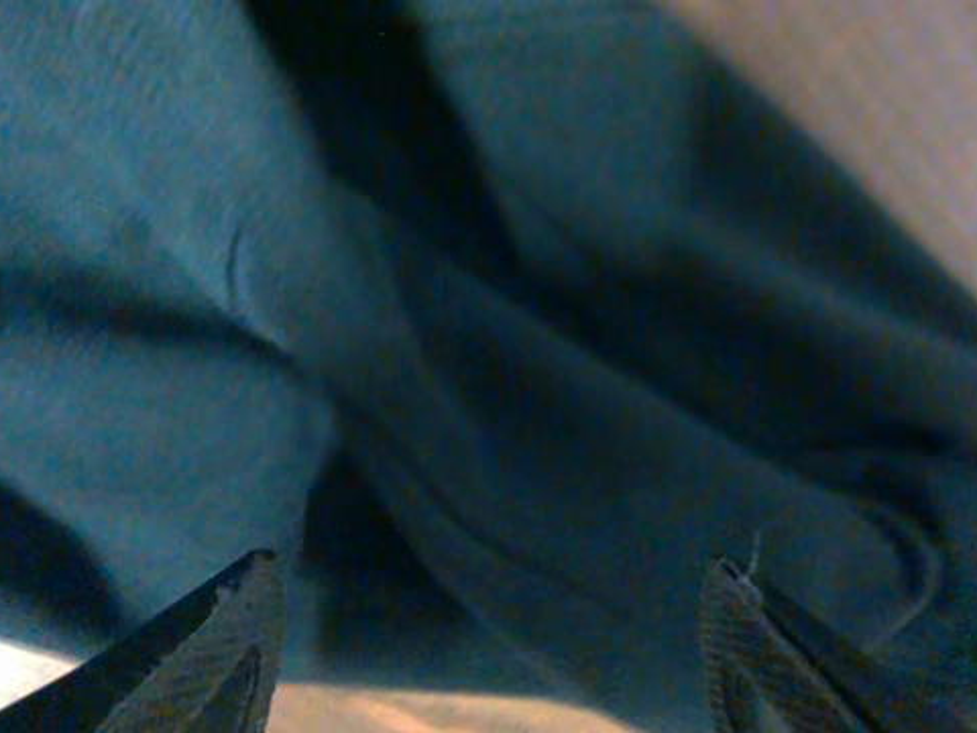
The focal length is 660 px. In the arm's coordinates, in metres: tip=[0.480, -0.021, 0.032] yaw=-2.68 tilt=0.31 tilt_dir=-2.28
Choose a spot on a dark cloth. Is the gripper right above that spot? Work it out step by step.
Dark cloth: pixel (520, 367)
Spot straight below the gripper: (434, 476)
Gap right in the image ≈ 0.017 m
Gap up in the image ≈ 0.022 m
Image right, in the arm's axes = (cos(yaw), sin(yaw)) = (cos(-2.68), sin(-2.68)) = (-0.895, -0.445)
Image up, in the arm's axes = (-sin(yaw), cos(yaw)) = (0.445, -0.895)
Move = gap right × image right + gap up × image up = 0.017 × (-0.895, -0.445) + 0.022 × (0.445, -0.895) = (-0.005, -0.027) m
Goal = tip + move = (0.480, -0.021) + (-0.005, -0.027) = (0.475, -0.048) m
Length of the move = √((-0.005)² + (-0.027)²) = 0.027 m
Lined up (within 0.02 m)? 0.027 ≥ 0.02, so no
